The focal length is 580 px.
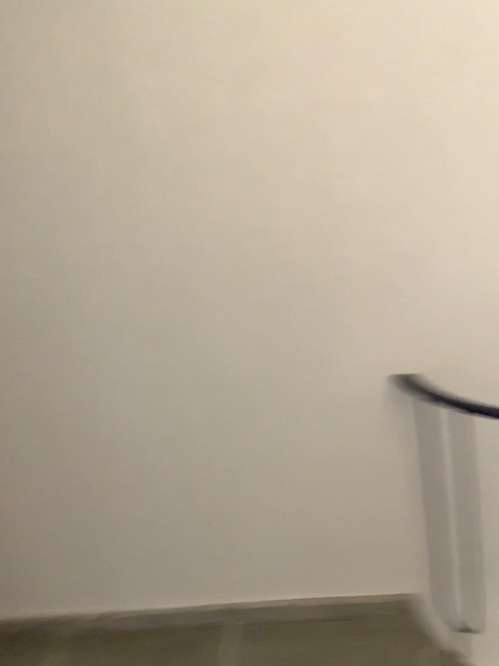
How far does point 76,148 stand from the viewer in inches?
72.2

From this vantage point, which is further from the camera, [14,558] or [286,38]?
[14,558]

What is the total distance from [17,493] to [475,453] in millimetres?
1685

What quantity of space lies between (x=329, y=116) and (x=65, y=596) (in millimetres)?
2033

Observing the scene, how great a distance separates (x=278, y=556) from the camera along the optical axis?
85.1 inches

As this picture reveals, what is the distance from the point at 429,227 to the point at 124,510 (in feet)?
4.86

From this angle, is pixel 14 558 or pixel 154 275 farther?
pixel 14 558

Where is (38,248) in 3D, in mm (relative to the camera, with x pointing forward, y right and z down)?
(1930, -710, -284)

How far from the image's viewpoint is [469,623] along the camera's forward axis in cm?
213

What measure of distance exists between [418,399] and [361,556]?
0.64 metres

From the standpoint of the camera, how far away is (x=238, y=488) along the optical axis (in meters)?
2.10

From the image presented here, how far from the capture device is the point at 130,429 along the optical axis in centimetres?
208

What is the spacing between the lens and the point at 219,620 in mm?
2213

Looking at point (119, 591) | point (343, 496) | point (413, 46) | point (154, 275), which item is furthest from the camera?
point (119, 591)

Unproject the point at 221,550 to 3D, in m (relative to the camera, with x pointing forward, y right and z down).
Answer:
(2.18, -0.10, 0.82)

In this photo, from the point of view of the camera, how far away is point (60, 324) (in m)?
1.99

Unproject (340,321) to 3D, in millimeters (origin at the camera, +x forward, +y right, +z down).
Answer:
(1907, 301, -38)

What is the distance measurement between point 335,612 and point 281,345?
1.04 metres

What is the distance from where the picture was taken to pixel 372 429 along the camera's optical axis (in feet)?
6.55

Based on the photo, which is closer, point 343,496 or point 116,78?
point 116,78

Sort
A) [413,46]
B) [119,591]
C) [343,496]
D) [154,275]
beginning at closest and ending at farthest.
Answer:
1. [413,46]
2. [154,275]
3. [343,496]
4. [119,591]

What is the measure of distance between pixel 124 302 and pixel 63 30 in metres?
0.86

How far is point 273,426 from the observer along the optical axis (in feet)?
6.64
